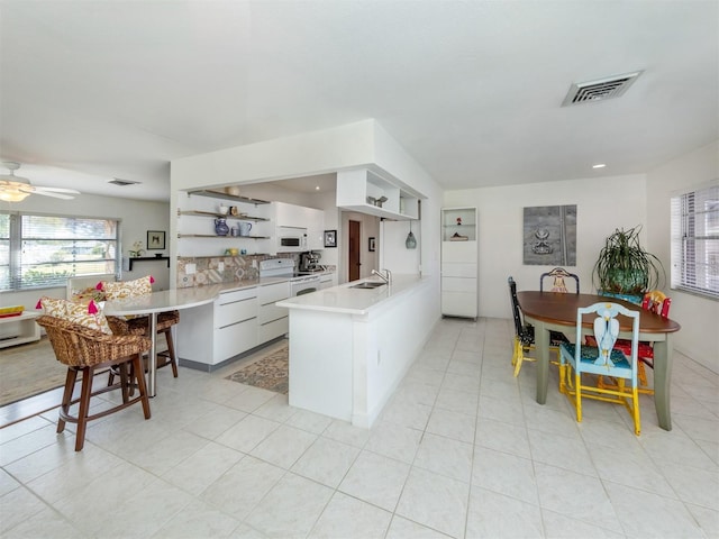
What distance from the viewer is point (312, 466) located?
1792 millimetres

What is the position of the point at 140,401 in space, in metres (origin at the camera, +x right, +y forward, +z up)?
(-1.74, 2.35, -1.05)

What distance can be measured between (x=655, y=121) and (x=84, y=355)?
488cm

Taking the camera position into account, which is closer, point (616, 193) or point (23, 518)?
point (23, 518)

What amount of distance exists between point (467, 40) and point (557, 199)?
14.2ft

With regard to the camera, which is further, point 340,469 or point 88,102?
point 88,102

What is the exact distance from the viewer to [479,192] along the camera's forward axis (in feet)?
17.8

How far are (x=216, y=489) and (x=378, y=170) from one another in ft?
8.52

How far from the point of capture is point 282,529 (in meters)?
1.40

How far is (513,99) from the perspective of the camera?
2.16 m

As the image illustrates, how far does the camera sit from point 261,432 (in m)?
2.12

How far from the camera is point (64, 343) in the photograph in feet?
6.55

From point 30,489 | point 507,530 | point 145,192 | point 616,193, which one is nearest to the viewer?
point 507,530

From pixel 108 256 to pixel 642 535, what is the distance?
25.7ft

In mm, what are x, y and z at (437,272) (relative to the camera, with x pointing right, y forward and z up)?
(1339, 5051, -48)

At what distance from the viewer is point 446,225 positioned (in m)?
5.54

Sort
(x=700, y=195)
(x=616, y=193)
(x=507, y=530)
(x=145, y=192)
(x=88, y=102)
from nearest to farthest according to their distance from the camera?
(x=507, y=530) < (x=88, y=102) < (x=700, y=195) < (x=616, y=193) < (x=145, y=192)

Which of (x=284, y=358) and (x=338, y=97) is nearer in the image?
(x=338, y=97)

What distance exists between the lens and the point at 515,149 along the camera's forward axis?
3293 mm

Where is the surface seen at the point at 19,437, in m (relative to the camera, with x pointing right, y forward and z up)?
(-2.40, 2.08, -1.19)

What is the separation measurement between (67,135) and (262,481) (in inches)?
138

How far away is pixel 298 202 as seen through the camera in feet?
18.6

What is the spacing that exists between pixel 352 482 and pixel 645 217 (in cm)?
552
